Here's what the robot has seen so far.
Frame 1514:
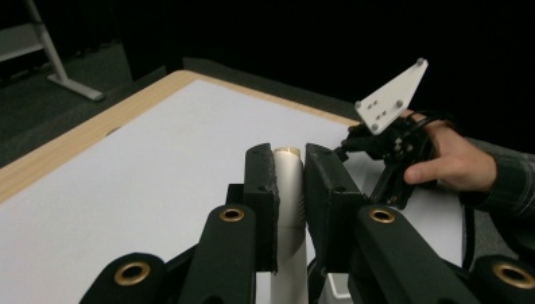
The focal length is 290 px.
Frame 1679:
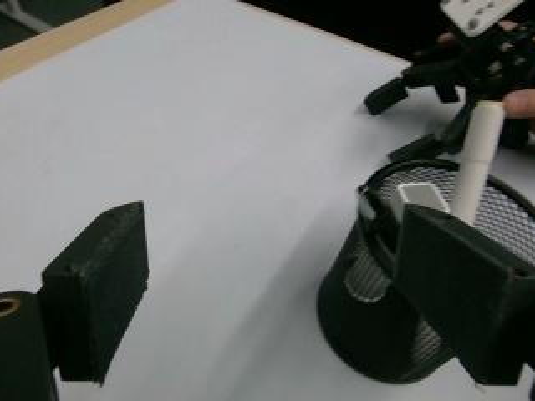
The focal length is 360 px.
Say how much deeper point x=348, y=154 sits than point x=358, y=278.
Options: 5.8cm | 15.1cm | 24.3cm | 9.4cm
15.1cm

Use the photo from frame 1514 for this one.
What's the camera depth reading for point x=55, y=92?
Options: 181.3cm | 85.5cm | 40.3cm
181.3cm

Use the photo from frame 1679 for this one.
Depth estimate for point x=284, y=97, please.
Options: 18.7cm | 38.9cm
38.9cm

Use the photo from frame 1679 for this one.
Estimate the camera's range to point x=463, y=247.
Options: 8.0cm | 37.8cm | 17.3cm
8.0cm

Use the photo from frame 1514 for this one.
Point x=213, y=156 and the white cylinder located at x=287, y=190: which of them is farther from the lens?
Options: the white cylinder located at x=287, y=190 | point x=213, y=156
point x=213, y=156

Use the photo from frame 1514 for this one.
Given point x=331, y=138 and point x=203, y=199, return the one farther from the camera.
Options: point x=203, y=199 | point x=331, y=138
point x=331, y=138

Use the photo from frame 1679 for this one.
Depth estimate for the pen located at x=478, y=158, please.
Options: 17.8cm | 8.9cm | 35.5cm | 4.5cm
17.8cm

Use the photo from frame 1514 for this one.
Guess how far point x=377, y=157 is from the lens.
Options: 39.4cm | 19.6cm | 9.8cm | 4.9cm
39.4cm

